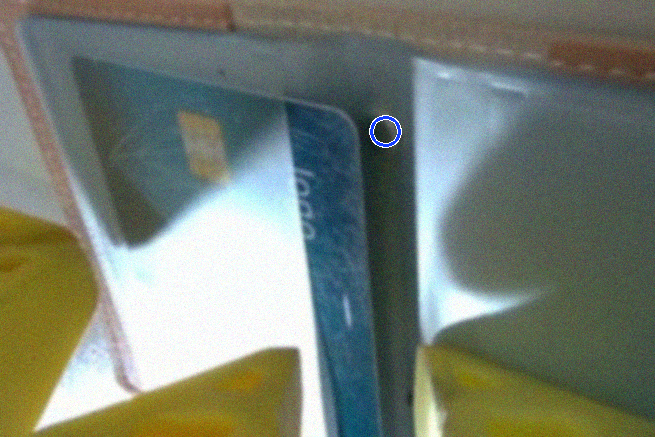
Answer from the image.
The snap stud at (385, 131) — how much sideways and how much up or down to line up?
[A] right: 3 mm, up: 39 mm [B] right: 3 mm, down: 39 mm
[A] right: 3 mm, up: 39 mm

